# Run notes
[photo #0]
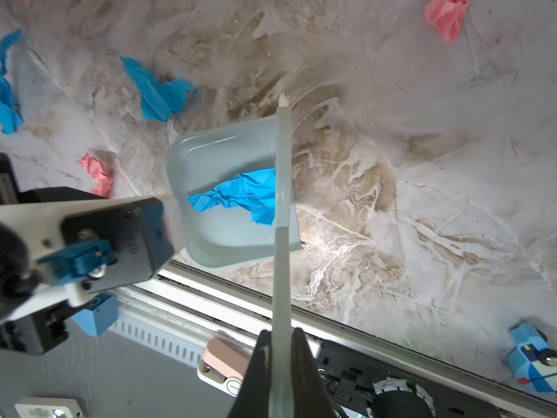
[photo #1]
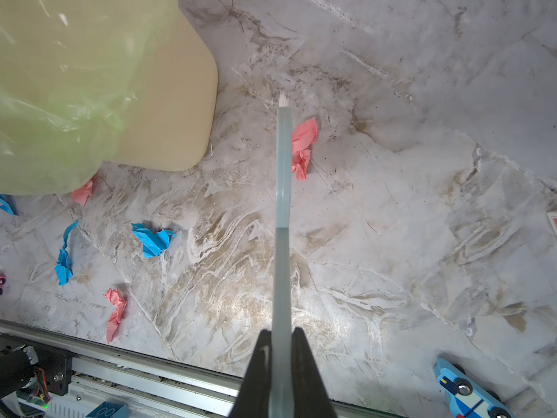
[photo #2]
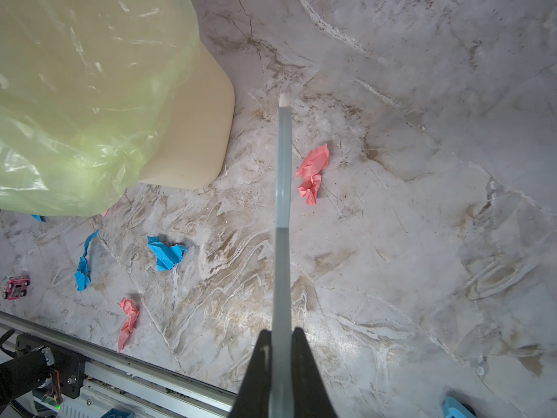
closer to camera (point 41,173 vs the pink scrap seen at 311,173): point 41,173
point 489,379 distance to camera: 25 cm
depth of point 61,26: 14 cm
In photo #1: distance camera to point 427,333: 27 cm
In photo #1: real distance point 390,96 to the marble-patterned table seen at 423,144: 7 cm
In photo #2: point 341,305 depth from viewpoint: 30 cm
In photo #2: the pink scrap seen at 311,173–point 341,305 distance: 16 cm
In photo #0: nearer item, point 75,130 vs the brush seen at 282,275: the brush seen at 282,275
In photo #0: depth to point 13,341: 13 cm
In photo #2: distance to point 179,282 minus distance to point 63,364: -6 cm
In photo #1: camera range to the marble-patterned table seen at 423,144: 28 cm
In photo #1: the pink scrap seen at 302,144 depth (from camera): 30 cm
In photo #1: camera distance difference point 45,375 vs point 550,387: 20 cm
